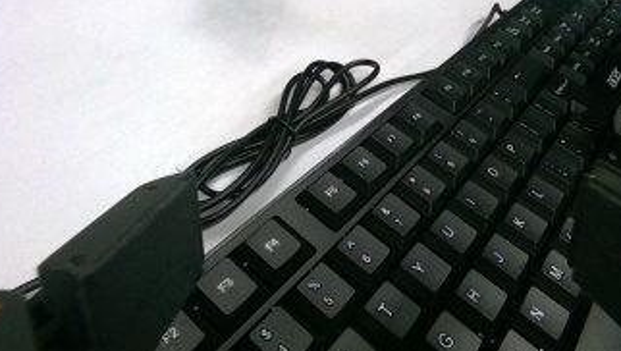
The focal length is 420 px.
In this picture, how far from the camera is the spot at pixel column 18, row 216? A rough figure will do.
I'd say 16 cm.

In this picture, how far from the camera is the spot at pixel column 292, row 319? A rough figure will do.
I'd say 12 cm.

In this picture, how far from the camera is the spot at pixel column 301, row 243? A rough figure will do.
I'd say 14 cm.

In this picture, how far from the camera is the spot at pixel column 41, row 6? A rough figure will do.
I'd say 24 cm.

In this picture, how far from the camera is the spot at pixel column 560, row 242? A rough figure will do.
I'd say 15 cm.

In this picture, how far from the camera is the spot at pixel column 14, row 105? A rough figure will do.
I'd say 19 cm.

